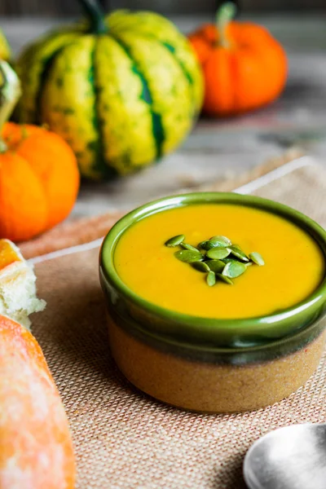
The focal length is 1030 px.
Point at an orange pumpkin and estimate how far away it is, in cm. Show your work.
Pixel: (238, 64)
Endpoints: (219, 10), (254, 107)
Apparent size = √((254 − 219)² + (107 − 10)²) = 103 px
Actual size ≈ 8.5 cm
Distance = focal length × actual size ÷ apparent size = 1030 × 8.5 ÷ 103 = 85.0 cm
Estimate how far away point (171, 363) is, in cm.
47.3
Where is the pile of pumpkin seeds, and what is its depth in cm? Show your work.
Pixel: (215, 257)
Endpoints: (165, 245), (262, 266)
Apparent size = √((262 − 165)² + (266 − 245)²) = 99 px
Actual size ≈ 4.8 cm
Distance = focal length × actual size ÷ apparent size = 1030 × 4.8 ÷ 99 = 49.9 cm
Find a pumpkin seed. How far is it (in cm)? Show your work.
Pixel: (215, 243)
Endpoints: (199, 244), (230, 240)
Apparent size = √((230 − 199)² + (244 − 240)²) = 31 px
Actual size ≈ 1.6 cm
Distance = focal length × actual size ÷ apparent size = 1030 × 1.6 ÷ 31 = 53.2 cm
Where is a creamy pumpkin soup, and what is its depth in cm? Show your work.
Pixel: (192, 284)
Endpoints: (114, 256), (323, 266)
Apparent size = √((323 − 114)² + (266 − 256)²) = 209 px
Actual size ≈ 10.2 cm
Distance = focal length × actual size ÷ apparent size = 1030 × 10.2 ÷ 209 = 50.3 cm
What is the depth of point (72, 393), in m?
0.505
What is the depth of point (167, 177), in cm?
75.1
